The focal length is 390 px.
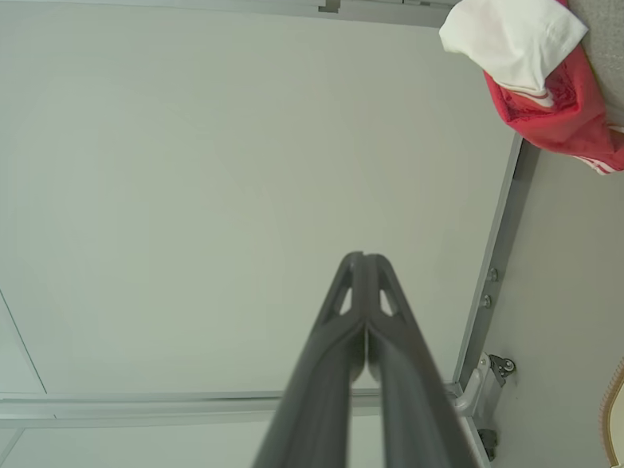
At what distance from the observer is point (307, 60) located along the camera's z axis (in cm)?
72.6

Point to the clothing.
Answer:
[553, 82]

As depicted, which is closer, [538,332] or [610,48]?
[610,48]

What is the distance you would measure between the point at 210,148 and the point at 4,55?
390 mm

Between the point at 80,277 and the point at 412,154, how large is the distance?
0.81 meters

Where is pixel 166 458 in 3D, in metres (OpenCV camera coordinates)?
(-0.328, 0.508, 0.905)

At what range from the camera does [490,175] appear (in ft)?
2.67

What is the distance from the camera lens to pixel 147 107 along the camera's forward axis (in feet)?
2.53

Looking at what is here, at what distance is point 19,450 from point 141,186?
0.69m

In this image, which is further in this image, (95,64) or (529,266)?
(529,266)

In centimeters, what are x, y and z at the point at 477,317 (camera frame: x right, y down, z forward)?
(46.9, 23.8, 106.3)

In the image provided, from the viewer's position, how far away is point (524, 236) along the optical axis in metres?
0.86

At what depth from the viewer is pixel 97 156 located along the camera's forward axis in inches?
32.08

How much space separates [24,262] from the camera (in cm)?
93.5

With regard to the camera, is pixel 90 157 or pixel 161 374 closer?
pixel 90 157

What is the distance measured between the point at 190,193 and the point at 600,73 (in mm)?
759

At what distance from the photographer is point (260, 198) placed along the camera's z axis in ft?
2.80

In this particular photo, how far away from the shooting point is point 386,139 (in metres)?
0.79
